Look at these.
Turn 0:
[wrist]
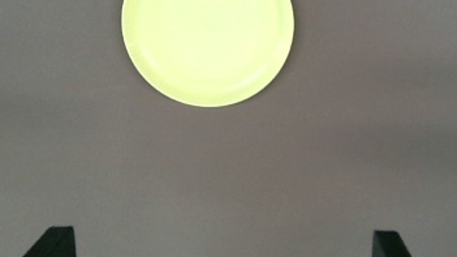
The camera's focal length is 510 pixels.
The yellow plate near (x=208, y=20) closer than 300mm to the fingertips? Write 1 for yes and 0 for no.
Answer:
0
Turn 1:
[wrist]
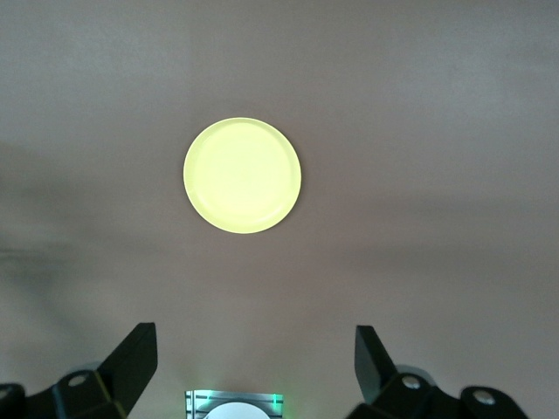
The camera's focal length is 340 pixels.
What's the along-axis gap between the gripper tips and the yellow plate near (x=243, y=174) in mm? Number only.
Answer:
391
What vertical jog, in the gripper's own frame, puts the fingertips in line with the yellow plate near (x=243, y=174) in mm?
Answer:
73 up
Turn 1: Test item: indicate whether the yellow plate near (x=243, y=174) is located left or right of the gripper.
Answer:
left
